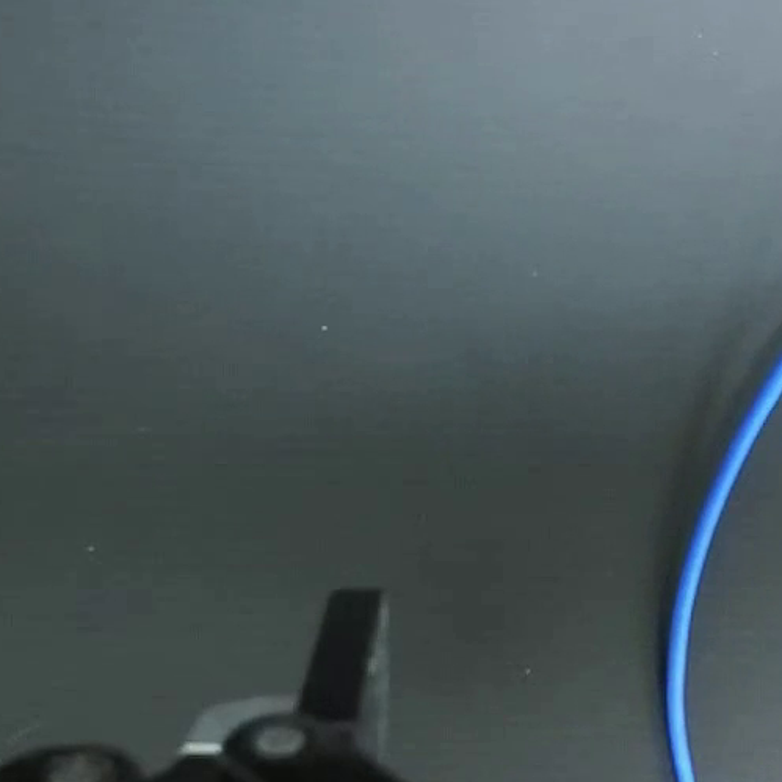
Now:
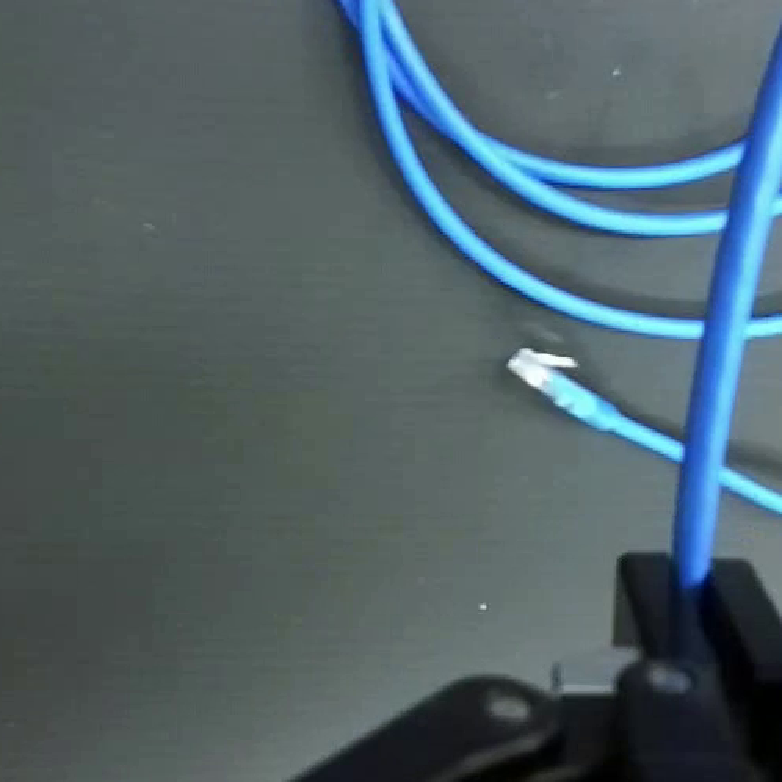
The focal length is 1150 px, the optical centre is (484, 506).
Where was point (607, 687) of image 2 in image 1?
on the gripper
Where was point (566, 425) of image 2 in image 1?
out of view
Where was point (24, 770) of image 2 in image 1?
out of view
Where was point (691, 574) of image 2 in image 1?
on the gripper
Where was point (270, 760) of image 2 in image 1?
out of view
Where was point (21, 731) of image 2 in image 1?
out of view
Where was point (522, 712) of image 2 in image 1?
on the gripper
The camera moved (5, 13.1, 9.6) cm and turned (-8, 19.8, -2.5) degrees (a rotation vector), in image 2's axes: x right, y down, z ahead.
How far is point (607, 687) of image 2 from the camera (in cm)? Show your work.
Same point in image 1: it moves with the camera, so can't triangulate
Depth by eye ≈ 13.5 cm
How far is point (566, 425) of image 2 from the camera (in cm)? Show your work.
Same point in image 1: out of view, so can't triangulate
Depth by eye ≈ 38.1 cm
